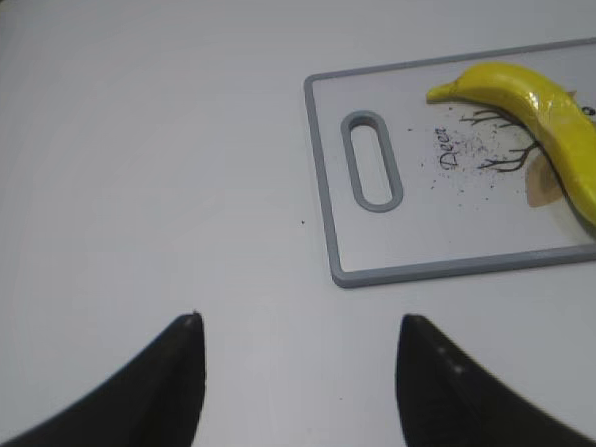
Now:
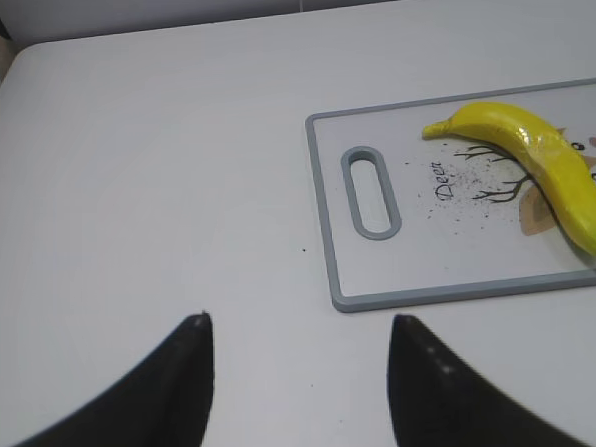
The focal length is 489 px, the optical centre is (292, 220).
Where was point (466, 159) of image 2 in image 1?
[472, 125]
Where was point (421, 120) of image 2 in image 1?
[425, 82]
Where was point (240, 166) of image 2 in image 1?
[235, 132]
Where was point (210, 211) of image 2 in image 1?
[204, 181]
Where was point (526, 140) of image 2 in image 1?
[536, 105]
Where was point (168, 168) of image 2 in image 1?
[159, 134]
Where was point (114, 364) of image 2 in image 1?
[110, 342]
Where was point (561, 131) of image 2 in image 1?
[571, 95]
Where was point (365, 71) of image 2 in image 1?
[366, 27]
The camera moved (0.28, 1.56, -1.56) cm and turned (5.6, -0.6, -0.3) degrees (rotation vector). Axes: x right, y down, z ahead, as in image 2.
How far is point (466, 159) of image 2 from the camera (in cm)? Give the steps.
Match in image 1: (472, 125)
Lens distortion: small
With the camera's turn undone = (472, 125) rotated by (-5.6, 0.6, 0.3) degrees = (476, 174)
Parallax in y = 174 - 159 = 15 px
Pixels from centre = 174 - 220 = -46 px
Depth = (focal length * move down - pixels from centre * move ahead) / parallax = (489 * 1.56 - (-46) * (-1.56)) / 15 = (762.84 - 71.76) / 15 = 691.08 / 15 = 46.1 cm
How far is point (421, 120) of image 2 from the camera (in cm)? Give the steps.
Match in image 1: (425, 82)
Lens distortion: small
With the camera's turn undone = (425, 82) rotated by (-5.6, 0.6, 0.3) degrees = (428, 133)
Parallax in y = 133 - 120 = 13 px
Pixels from centre = 133 - 220 = -87 px
Depth = (focal length * move down - pixels from centre * move ahead) / parallax = (489 * 1.56 - (-87) * (-1.56)) / 13 = (762.84 - 135.72) / 13 = 627.12 / 13 = 48.2 cm
